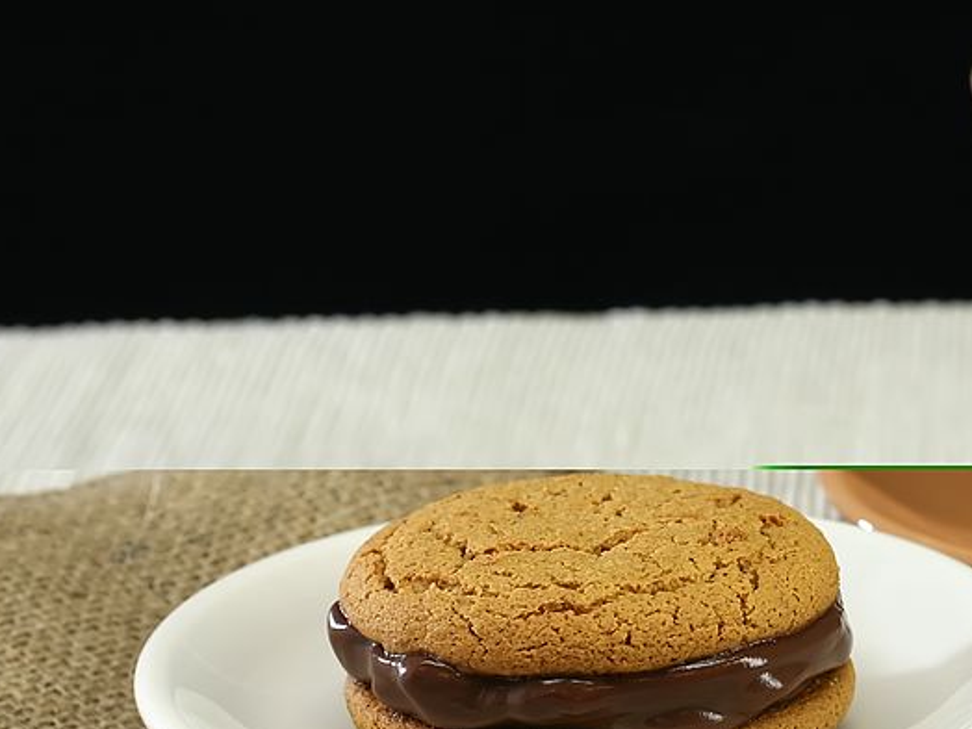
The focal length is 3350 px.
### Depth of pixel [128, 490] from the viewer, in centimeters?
Roughly 65.2 cm.

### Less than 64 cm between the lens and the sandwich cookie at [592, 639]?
Yes.

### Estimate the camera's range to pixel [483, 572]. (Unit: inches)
Roughly 20.2 in.

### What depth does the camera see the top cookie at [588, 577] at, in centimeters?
Roughly 50.9 cm.

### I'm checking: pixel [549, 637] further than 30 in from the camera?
No.

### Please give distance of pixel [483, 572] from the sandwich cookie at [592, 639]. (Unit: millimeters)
Roughly 23 mm.

